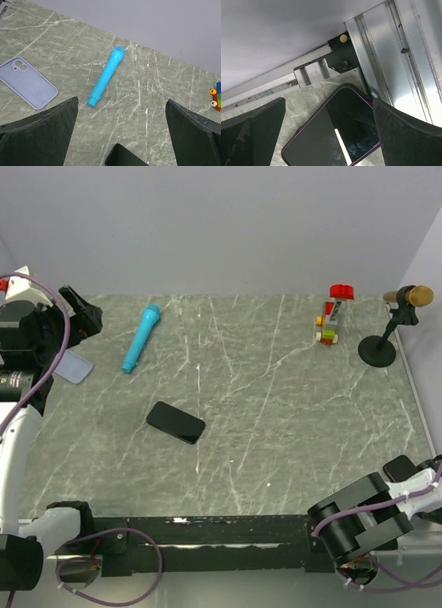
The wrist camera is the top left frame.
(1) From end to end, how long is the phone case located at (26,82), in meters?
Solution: Roughly 0.156 m.
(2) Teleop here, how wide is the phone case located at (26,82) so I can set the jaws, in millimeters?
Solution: Something like 80 mm.
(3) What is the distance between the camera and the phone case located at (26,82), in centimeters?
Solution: About 39.9 cm from the camera.
